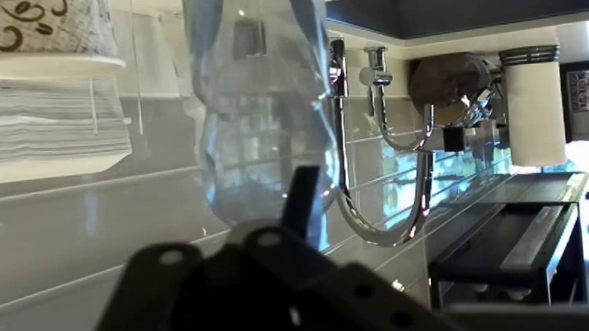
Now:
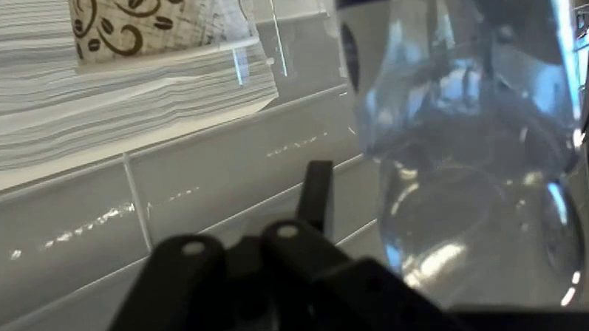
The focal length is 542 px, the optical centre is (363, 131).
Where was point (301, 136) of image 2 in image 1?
[149, 210]
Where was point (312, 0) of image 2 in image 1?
[174, 83]
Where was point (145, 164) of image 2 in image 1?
out of view
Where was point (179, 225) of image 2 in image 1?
[1, 287]
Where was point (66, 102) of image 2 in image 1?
out of view
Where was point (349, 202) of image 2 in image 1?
hidden
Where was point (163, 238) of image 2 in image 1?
out of view
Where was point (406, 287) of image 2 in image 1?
on the gripper
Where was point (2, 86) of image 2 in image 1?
out of view
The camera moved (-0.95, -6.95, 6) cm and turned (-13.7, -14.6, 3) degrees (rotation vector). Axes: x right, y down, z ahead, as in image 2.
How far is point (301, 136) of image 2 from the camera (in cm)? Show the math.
In image 1: (149, 210)
Lens distortion: small
Corrected for the turn = (149, 210) rotated by (13.7, 14.6, -3) degrees = (299, 85)
Shift in y = 85 - 136 = -51 px
Pixels from centre = 85 - 131 = -46 px
Depth = (focal length × move down - pixels from centre × move ahead) / shift = (542 × (-6.95) - (-46) × 6) / (-51) = (-3766.9 - (-276)) / (-51) = -3490.9 / (-51) = 68.4 cm
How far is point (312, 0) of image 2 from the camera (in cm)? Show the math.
In image 1: (174, 83)
Lens distortion: small
Corrected for the turn = (174, 83) rotated by (13.7, 14.6, -3) degrees = (309, -41)
Shift in y = -41 - 0 = -41 px
Pixels from centre = -41 - 131 = -172 px
Depth = (focal length × move down - pixels from centre × move ahead) / shift = (542 × (-6.95) - (-172) × 6) / (-41) = (-3766.9 - (-1032)) / (-41) = -2734.9 / (-41) = 66.7 cm
